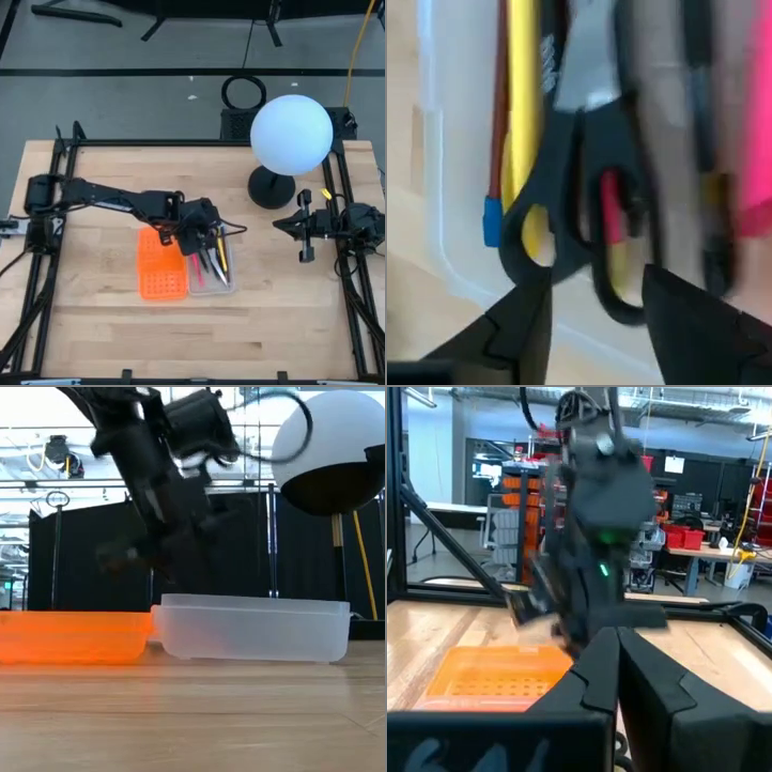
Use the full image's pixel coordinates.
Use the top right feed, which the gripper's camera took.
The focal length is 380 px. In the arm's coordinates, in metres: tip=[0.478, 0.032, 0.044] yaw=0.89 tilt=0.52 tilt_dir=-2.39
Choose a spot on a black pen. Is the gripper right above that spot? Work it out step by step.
Black pen: at (703, 137)
Spot straight below the gripper: (618, 254)
Gap right in the picture ≈ 0.021 m
Gap up in the picture ≈ 0.039 m
Picture right, in the arm's axes = (cos(yaw), sin(yaw)) = (cos(0.89), sin(0.89)) = (0.629, 0.777)
Picture up, in the arm's axes = (-sin(yaw), cos(yaw)) = (-0.777, 0.629)
Move = gap right * picture right + gap up * picture up = 0.021 * (0.629, 0.777) + 0.039 * (-0.777, 0.629) = (-0.017, 0.041) m
New position = tip + move = (0.478, 0.032) + (-0.017, 0.041) = (0.461, 0.073) m
Distance to move = sqrt((-0.017)^2 + 0.041^2) = 0.044 m
Lined up (within 0.02 m)? 0.044 >= 0.02, so no
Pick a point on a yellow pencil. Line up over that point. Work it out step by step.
Yellow pencil: at (522, 94)
Spot straight below the gripper: (618, 254)
Gap right in the picture ≈ -0.039 m
Gap up in the picture ≈ 0.053 m
Picture right, in the arm's axes = (cos(yaw), sin(yaw)) = (cos(0.89), sin(0.89)) = (0.629, 0.777)
Picture up, in the arm's axes = (-sin(yaw), cos(yaw)) = (-0.777, 0.629)
Move = gap right * picture right + gap up * picture up = -0.039 * (0.629, 0.777) + 0.053 * (-0.777, 0.629) = (-0.066, 0.003) m
New position = tip + move = (0.478, 0.032) + (-0.066, 0.003) = (0.412, 0.035) m
Distance to move = sqrt((-0.066)^2 + 0.003^2) = 0.066 m
Lined up to begin with (within 0.02 m)? 0.066 >= 0.02, so no
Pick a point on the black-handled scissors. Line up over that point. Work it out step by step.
Black-handled scissors: at (585, 174)
Spot straight below the gripper: (618, 254)
Gap right in the picture ≈ -0.012 m
Gap up in the picture ≈ 0.028 m
Picture right, in the arm's axes = (cos(yaw), sin(yaw)) = (cos(0.89), sin(0.89)) = (0.629, 0.777)
Picture up, in the arm's axes = (-sin(yaw), cos(yaw)) = (-0.777, 0.629)
Move = gap right * picture right + gap up * picture up = -0.012 * (0.629, 0.777) + 0.028 * (-0.777, 0.629) = (-0.029, 0.008) m
New position = tip + move = (0.478, 0.032) + (-0.029, 0.008) = (0.449, 0.040) m
Distance to move = sqrt((-0.029)^2 + 0.008^2) = 0.030 m
Lined up to begin with (within 0.02 m)? 0.030 >= 0.02, so no
